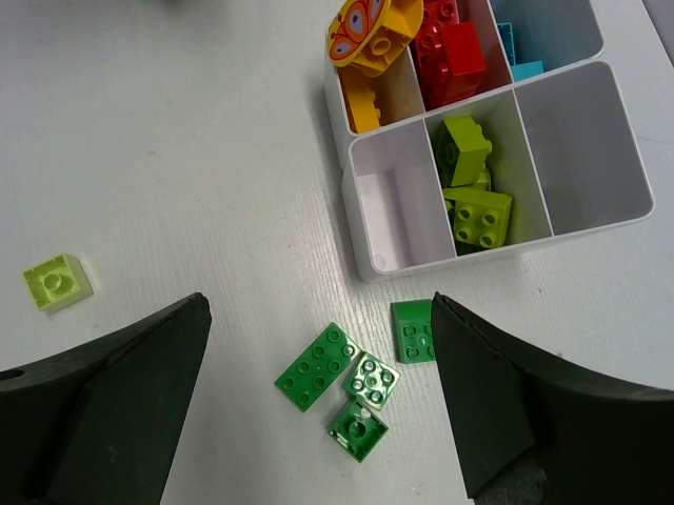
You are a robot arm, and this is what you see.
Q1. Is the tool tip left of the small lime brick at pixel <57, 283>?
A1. nope

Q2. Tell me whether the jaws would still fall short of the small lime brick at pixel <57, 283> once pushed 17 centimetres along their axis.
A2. nope

